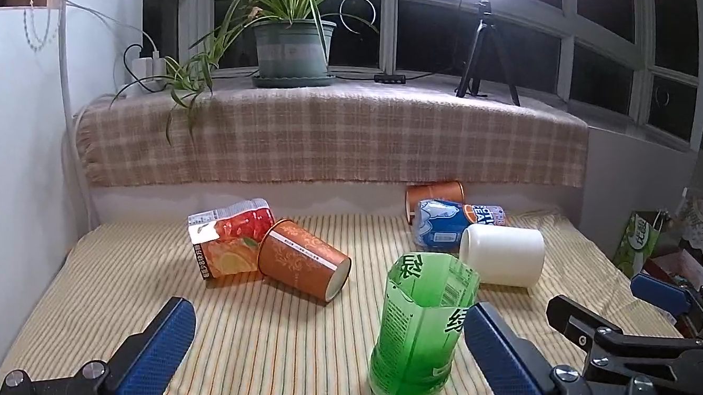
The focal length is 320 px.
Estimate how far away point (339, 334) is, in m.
0.30
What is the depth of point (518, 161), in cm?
48.6
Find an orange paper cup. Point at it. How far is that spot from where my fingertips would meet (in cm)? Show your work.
Where the fingertips would meet: at (325, 296), depth ≈ 13.1 cm
Orange paper cup: at (300, 261), depth ≈ 32.4 cm
Ahead = object depth - fingertip depth = 32.4 - 13.1 = 19.3 cm
Right of the fingertips ≈ -2.5 cm
Down from the fingertips ≈ 1.5 cm
Distance = sqrt(ahead^2 + right^2 + down^2) = sqrt(19.3^2 + (-2.5)^2 + 1.5^2) = 19.5 cm
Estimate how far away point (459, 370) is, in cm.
25.2
